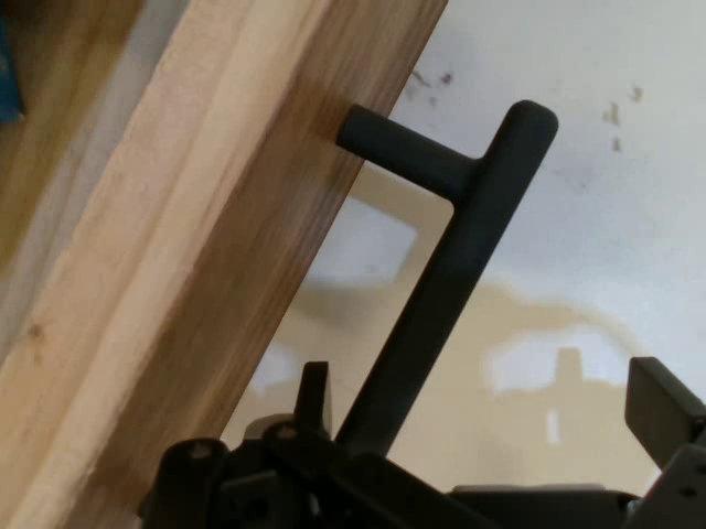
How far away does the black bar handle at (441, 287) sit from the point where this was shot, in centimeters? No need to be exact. I'd estimate 17 centimeters.
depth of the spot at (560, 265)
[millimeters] Close to 247 millimeters.
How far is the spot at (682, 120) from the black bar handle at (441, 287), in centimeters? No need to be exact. Somewhere around 13 centimeters.
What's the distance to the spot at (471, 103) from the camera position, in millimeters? Close to 259 millimeters.
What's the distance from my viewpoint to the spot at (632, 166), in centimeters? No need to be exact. About 25 centimeters.
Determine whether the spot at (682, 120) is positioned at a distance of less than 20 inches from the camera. yes
